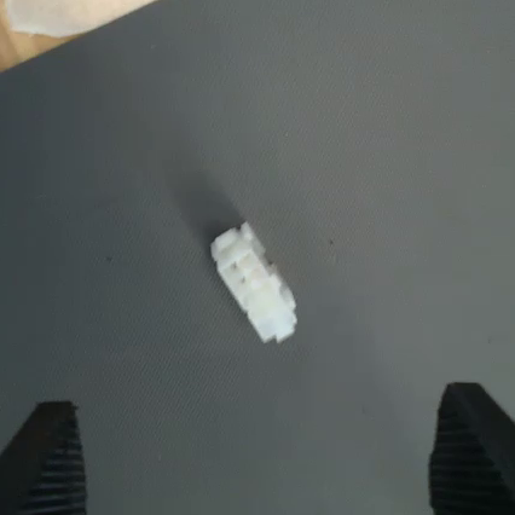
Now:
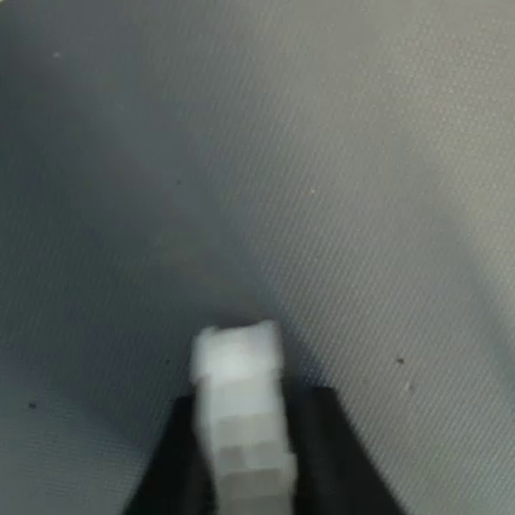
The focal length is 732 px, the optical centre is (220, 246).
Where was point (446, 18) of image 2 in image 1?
[371, 47]
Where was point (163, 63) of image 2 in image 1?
[218, 57]
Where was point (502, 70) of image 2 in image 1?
[399, 77]
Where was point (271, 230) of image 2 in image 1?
[269, 158]
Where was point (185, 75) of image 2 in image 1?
[229, 65]
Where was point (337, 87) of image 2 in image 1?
[312, 79]
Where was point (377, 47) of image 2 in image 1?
[334, 59]
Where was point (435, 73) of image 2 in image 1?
[364, 75]
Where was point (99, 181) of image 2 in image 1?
[174, 122]
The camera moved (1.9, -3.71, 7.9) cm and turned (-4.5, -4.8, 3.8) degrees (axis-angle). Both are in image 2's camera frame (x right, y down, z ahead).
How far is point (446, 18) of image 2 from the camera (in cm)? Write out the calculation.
Match in image 1: (371, 47)
Lens distortion: small
With the camera's turn undone = (371, 47) rotated by (4.5, 4.8, -3.8) degrees = (425, -33)
Disparity in y = -33 - 18 = -51 px
Pixels from centre = -33 - 246 = -279 px
Depth = (focal length × move down - pixels from centre × move ahead) / disparity = (732 × (-3.71) - (-279) × 7.9) / (-51) = (-2715.72 - (-2204.1)) / (-51) = -511.62 / (-51) = 10.0 cm
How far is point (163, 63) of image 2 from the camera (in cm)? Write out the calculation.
Match in image 1: (218, 57)
Lens distortion: small
With the camera's turn undone = (218, 57) rotated by (4.5, 4.8, -3.8) degrees = (265, -8)
Disparity in x = 265 - 163 = 102 px
Pixels from centre = 265 - 220 = 45 px
Depth = (focal length × move right - pixels from centre × move ahead) / disparity = (732 × 1.9 - 45 × 7.9) / 102 = (1390.8 - 355.5) / 102 = 1035.3 / 102 = 10.2 cm
